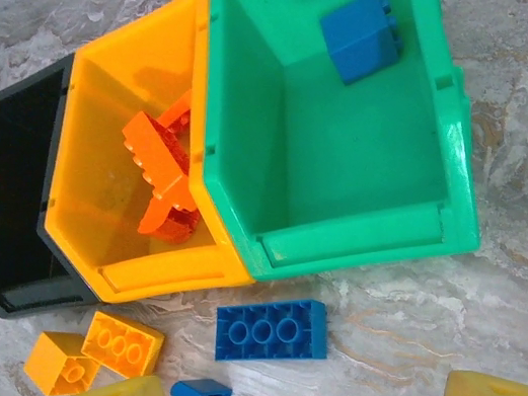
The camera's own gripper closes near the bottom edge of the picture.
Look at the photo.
Query: so is the long blue brick left of the tool tip or what
Return a boolean.
Result: True
Query: Which is the closer one to the gripper tips, the single blue block or the yellow-orange bin at pixel 97,152?
Result: The single blue block.
Query: Left/right offset of the green bin at pixel 457,173 with respect to the end effector? A rough figure will do. Spell it out.
Result: Right by sixty-four millimetres.
Query: How far forward until the jaws are level with the long blue brick? A rough figure will do. Spell it out.
Result: One hundred eleven millimetres.
Query: How far to go forward till I'm level with the green bin at pixel 457,173? A rough figure will do. Spell it out.
Result: Ninety millimetres.
